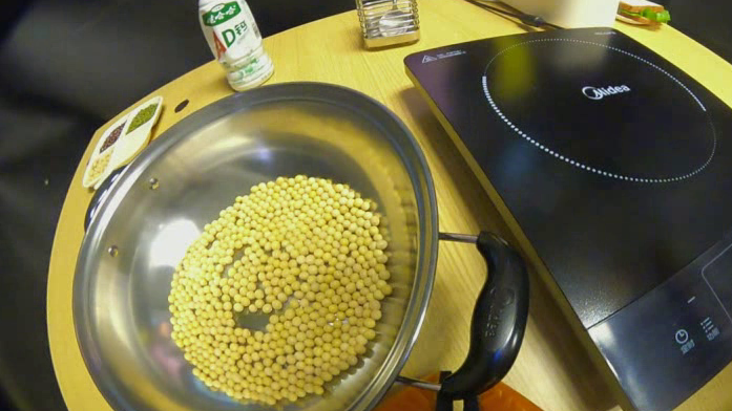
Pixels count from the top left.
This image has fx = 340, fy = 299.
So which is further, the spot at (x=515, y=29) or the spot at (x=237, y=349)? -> The spot at (x=515, y=29)
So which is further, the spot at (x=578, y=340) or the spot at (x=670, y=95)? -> The spot at (x=670, y=95)
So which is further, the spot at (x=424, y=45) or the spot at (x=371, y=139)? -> The spot at (x=424, y=45)
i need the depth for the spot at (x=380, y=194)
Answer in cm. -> 22.2 centimeters
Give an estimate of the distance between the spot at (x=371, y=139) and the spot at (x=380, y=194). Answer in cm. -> 4.1 centimeters
